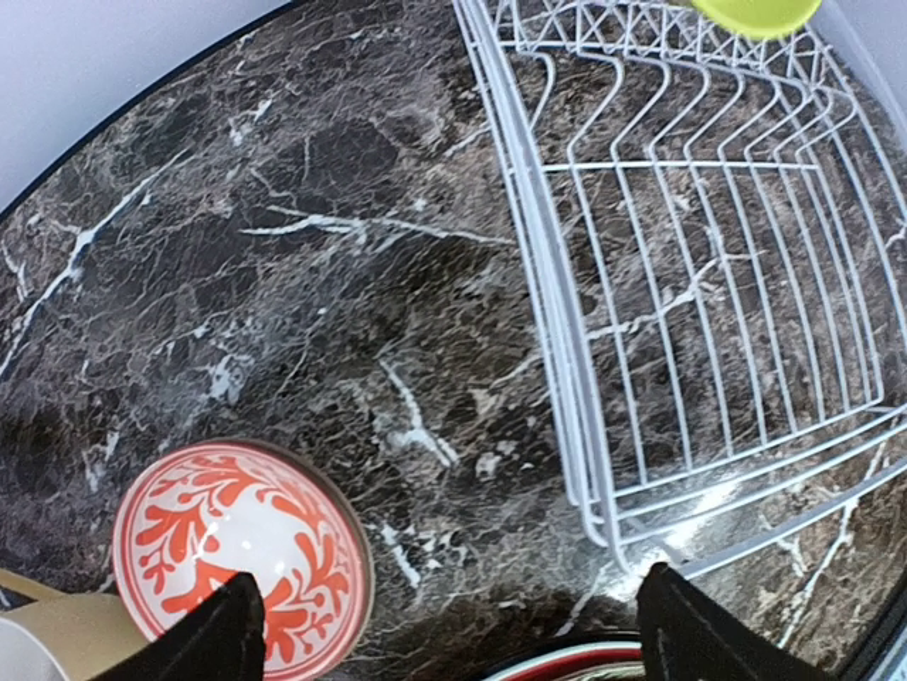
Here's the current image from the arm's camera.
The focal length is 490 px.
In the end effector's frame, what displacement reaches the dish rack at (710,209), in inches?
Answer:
right: 7 inches, up: 2 inches and forward: 10 inches
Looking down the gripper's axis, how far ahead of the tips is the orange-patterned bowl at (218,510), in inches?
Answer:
4 inches
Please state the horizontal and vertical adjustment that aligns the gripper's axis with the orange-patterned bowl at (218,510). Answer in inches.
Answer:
left: 5 inches and down: 3 inches
